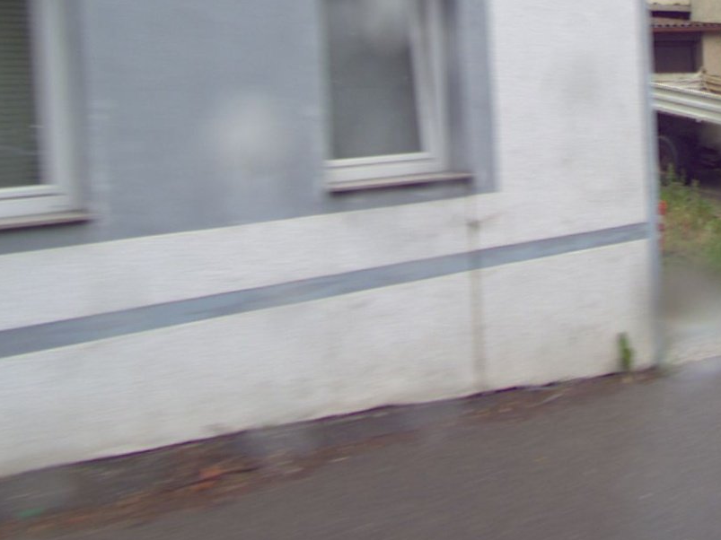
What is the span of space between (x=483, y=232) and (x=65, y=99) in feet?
7.25

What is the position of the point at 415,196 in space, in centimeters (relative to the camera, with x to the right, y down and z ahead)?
(30, -37, 468)

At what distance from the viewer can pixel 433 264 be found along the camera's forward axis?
4754 mm

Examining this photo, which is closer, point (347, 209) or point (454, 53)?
point (347, 209)

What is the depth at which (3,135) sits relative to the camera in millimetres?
4187

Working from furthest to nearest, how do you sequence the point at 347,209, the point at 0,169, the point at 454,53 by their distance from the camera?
1. the point at 454,53
2. the point at 347,209
3. the point at 0,169

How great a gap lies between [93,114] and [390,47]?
1.88 metres

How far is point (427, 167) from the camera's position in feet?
16.3

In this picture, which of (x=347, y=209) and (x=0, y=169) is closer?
(x=0, y=169)

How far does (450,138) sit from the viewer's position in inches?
197

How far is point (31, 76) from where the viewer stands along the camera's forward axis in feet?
13.4

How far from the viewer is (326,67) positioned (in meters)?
4.93

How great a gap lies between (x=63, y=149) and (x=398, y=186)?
5.17ft

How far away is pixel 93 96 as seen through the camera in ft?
12.8

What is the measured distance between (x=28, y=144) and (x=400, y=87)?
2.01 meters

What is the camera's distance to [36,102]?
4126 millimetres

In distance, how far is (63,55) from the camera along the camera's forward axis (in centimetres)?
406

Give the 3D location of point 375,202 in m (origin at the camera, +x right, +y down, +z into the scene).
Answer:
(0.09, -0.34, 4.57)

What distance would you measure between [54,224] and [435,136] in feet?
6.84

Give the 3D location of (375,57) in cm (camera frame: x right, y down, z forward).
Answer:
(9, -118, 510)

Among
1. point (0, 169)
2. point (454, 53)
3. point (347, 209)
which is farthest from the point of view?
point (454, 53)

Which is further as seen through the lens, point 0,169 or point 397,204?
point 397,204

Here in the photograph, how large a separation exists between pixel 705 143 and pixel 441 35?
33.1ft
